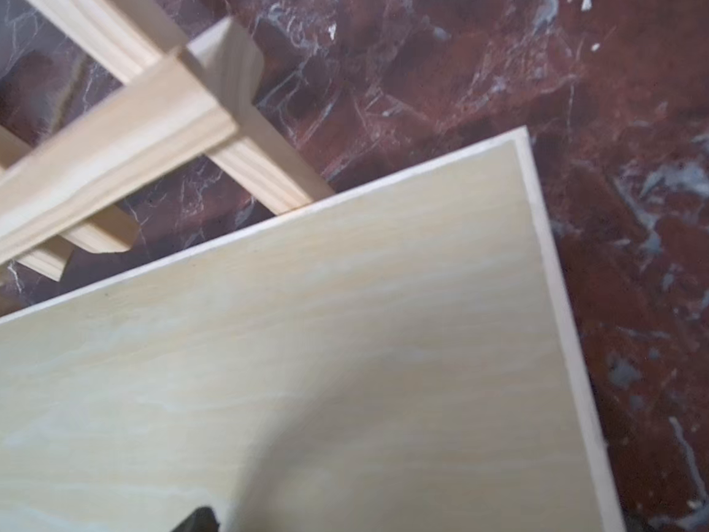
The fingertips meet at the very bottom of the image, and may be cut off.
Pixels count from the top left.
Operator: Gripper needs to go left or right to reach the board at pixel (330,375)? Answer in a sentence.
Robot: With the gripper as reference, the board at pixel (330,375) sits to the left.
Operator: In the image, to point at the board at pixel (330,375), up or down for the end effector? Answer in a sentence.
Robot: In image space, the end effector points at the board at pixel (330,375) after moving up.
